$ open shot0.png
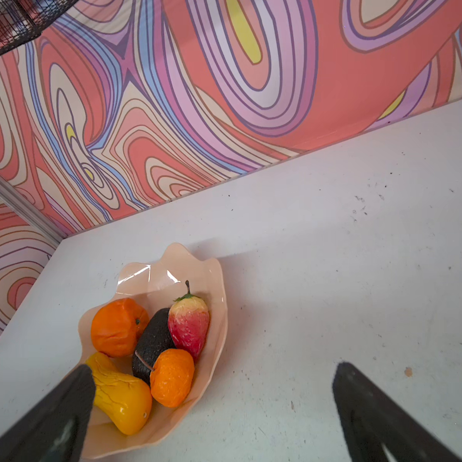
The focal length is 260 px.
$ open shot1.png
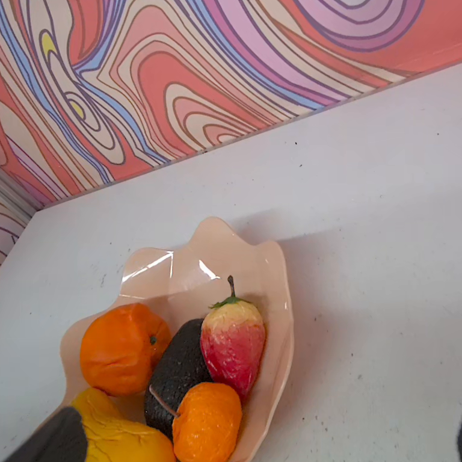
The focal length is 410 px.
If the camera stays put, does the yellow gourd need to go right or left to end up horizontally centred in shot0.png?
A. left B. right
B
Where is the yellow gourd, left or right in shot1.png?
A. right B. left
B
